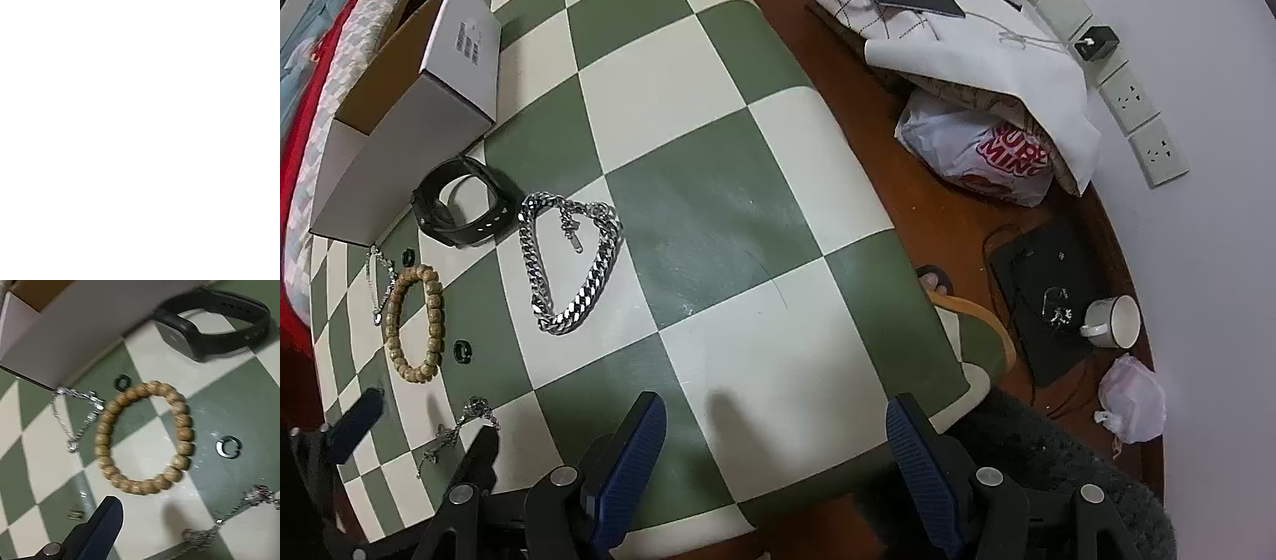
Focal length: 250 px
depth of the tiny clasp located at (74,513):
19 cm
pixel (246,515) distance from the tiny clasp located at (74,513):
13 cm
larger camera distance the open white box located at (94,300) or pixel (2,409):
pixel (2,409)
